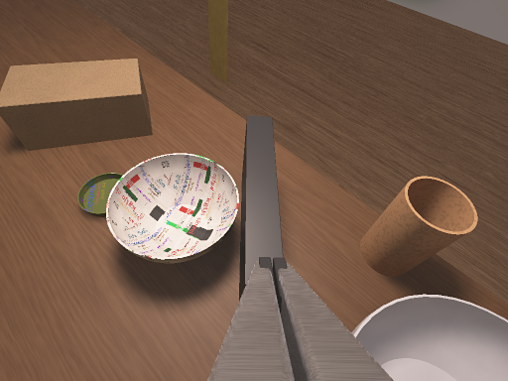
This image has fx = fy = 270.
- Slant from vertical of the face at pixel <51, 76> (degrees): 90 deg
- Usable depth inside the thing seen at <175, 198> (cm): 5.7 centimetres
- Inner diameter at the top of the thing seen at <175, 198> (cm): 13.1 centimetres
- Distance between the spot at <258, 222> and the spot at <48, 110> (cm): 32.9 centimetres
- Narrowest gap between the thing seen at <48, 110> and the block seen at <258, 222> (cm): 16.4 centimetres
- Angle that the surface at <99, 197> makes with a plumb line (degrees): 90 deg
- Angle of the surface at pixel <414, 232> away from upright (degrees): 1 deg
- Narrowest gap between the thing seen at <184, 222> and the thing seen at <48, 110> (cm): 11.4 centimetres
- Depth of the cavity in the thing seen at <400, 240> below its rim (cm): 10.7 centimetres
